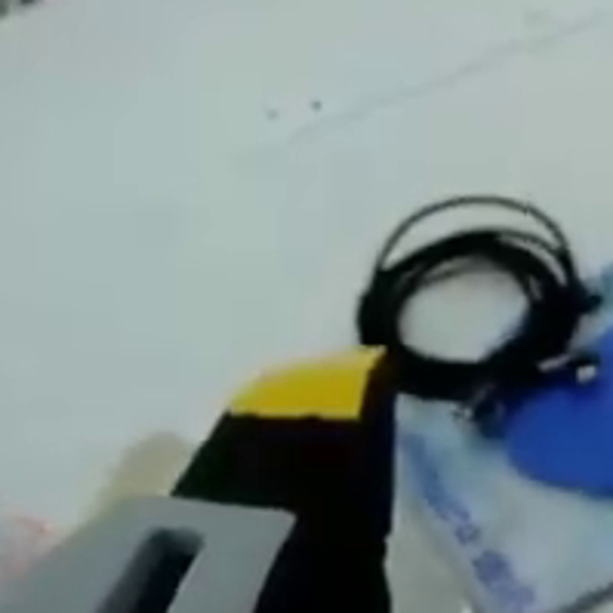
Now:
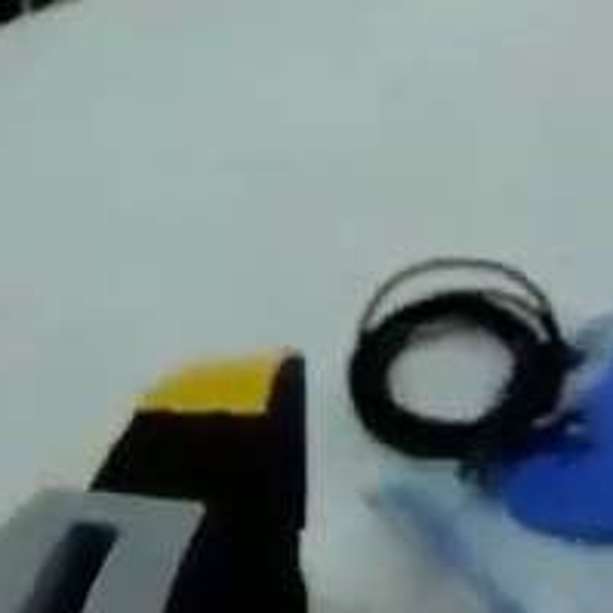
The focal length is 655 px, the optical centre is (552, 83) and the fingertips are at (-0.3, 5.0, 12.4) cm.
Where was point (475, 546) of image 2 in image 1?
[469, 494]
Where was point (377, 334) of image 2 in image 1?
[392, 272]
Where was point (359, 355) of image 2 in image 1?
[372, 294]
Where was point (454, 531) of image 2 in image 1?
[448, 476]
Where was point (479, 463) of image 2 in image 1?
[480, 406]
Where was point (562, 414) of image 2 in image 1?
[572, 357]
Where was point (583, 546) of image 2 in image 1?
[584, 499]
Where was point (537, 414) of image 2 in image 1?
[546, 356]
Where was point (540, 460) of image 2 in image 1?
[546, 406]
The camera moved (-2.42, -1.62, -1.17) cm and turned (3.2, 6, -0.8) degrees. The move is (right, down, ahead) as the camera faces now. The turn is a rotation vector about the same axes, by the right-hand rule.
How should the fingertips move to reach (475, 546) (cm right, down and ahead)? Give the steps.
In image 1: (469, 494)
Lens distortion: significant, but it mostly cancels in the depth
Without the rotation = (469, 494) rotated by (-3.2, -6, 0.8) degrees = (387, 554)
Parallax in x = 387 - 475 = -88 px
Pixels from centre = 387 - 552 = -165 px
Depth = (focal length * move right - pixels from centre * move ahead) / parallax = (655 * (-2.42) - (-165) * (-1.17)) / (-88) = (-1585.1 - 193.05) / (-88) = -1778.15 / (-88) = 20.2 cm
Right of the camera: about -2.9 cm
Down from the camera: about 17.6 cm
From the fingertips = (right, down, depth) - fingertips = (-2.9, 17.6, 20.2) - (-0.3, 5.0, 12.4) = (-2.6, 12.6, 7.8) cm
Between the fingers? no
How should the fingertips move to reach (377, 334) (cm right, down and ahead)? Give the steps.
In image 1: (392, 272)
Lens distortion: too large to triangulate
Estimated depth: about 30.2 cm
Right of the camera: about -8.8 cm
Down from the camera: about 12.5 cm
From the fingertips = (right, down, depth) - fingertips = (-8.8, 12.5, 30.2) - (-0.3, 5.0, 12.4) = (-8.5, 7.5, 17.8) cm
Between the fingers? no
